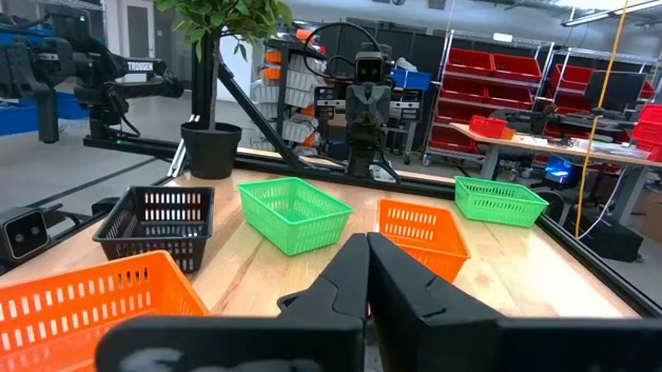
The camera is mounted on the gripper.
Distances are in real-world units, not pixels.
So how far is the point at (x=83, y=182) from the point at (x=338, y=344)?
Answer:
Approx. 3.21 m
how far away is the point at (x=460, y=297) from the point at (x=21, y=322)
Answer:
Approx. 0.34 m
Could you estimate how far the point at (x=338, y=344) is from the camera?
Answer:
Approx. 0.04 m
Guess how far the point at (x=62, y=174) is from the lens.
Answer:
Approx. 2.72 m
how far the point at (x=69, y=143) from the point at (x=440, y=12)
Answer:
Approx. 4.24 m
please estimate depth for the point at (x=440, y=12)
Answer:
Approx. 3.92 m
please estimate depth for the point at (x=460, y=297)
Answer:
Approx. 0.06 m
